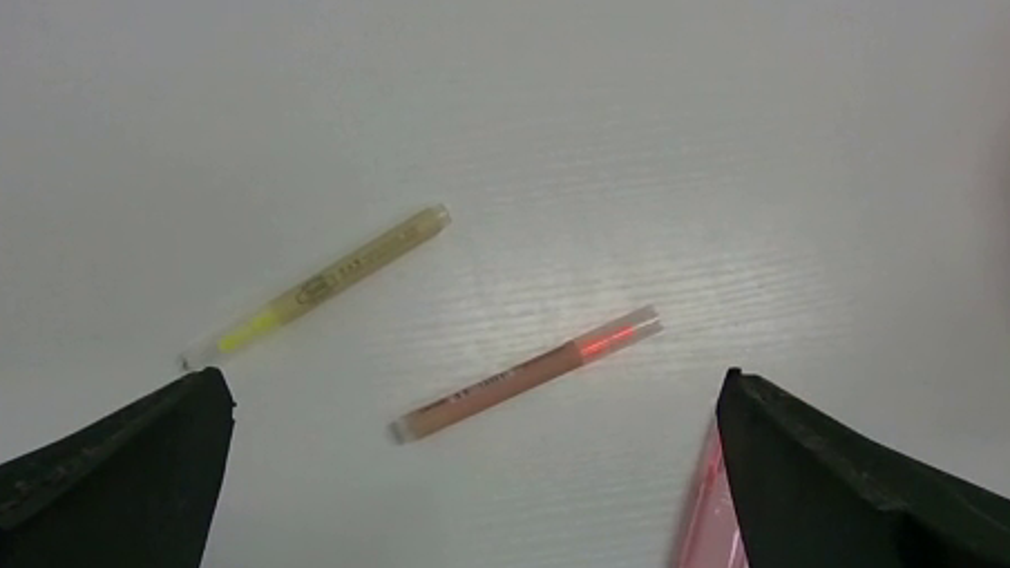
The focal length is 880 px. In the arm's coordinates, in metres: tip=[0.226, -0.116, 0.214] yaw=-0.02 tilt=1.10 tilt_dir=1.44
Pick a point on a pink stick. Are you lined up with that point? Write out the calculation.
Pink stick: pixel (526, 379)
Where the gripper would land if it went straight down: (383, 441)
Offset right in the image ≈ 0.057 m
Offset up in the image ≈ 0.025 m
Image right, in the arm's axes = (cos(yaw), sin(yaw)) = (cos(-0.02), sin(-0.02)) = (1.000, -0.020)
Image up, in the arm's axes = (-sin(yaw), cos(yaw)) = (0.020, 1.000)
Move = offset right × image right + offset up × image up = 0.057 × (1.000, -0.020) + 0.025 × (0.020, 1.000) = (0.058, 0.024) m
Goal = tip + move = (0.226, -0.116) + (0.058, 0.024) = (0.284, -0.092) m
Distance to move = √(0.058² + 0.024²) = 0.063 m
Lined up (within 0.02 m)? 0.063 ≥ 0.02, so no
